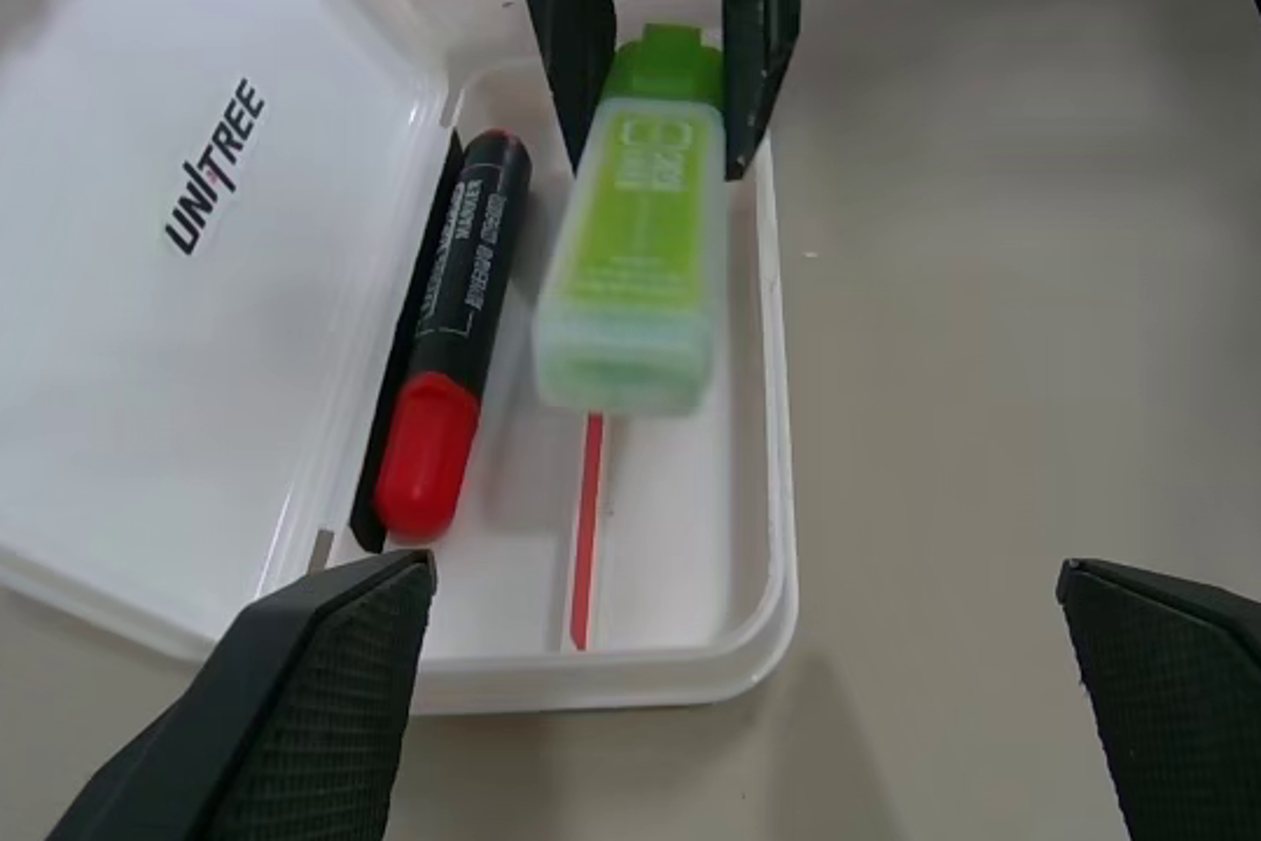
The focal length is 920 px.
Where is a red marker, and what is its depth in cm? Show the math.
Location: (437, 412)
Endpoints: (419, 326), (491, 344)
Size in the image = √((491 - 419)² + (344 - 326)²) = 74 px
True size ≈ 1.6 cm
Distance from the camera = focal length · true size / size in the image = 920 · 1.6 / 74 = 19.9 cm
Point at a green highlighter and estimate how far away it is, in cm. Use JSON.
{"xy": [629, 321], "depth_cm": 12.8}
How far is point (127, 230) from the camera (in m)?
0.154
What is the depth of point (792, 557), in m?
0.164
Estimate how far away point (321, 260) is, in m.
0.193
